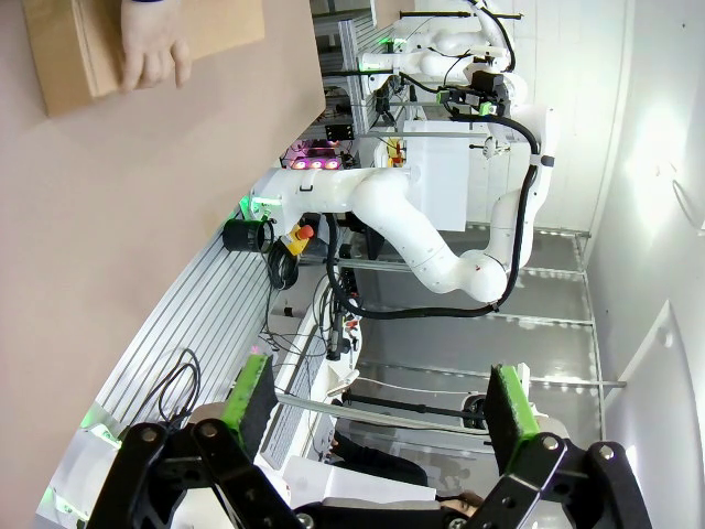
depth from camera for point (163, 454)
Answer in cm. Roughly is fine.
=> 9
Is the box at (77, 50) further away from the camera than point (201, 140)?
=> no
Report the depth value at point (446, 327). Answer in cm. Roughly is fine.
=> 343
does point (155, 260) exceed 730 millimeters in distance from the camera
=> no
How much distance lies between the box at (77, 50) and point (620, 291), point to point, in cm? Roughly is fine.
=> 384
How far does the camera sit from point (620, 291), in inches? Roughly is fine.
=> 119
